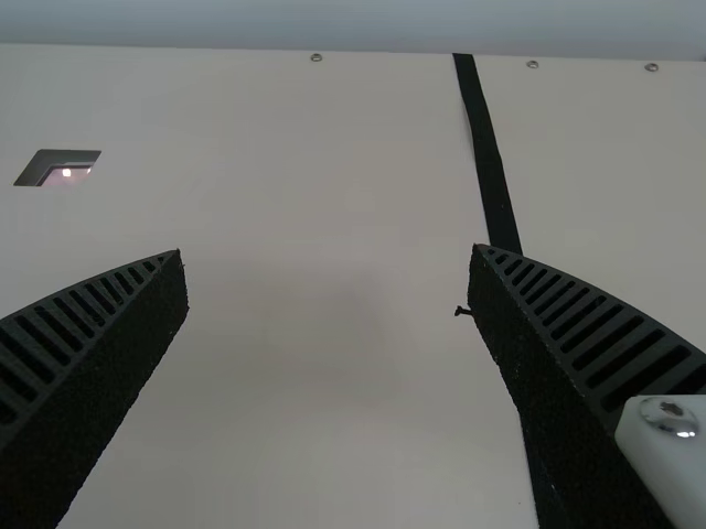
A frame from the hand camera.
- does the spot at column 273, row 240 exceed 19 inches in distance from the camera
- no
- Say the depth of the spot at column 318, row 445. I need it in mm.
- about 255 millimeters
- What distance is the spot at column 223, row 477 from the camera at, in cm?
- about 24 centimeters
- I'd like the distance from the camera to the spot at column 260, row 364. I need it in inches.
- about 11 inches
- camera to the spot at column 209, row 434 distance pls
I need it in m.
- about 0.26 meters
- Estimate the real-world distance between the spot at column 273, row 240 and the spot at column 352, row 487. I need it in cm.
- about 19 centimeters
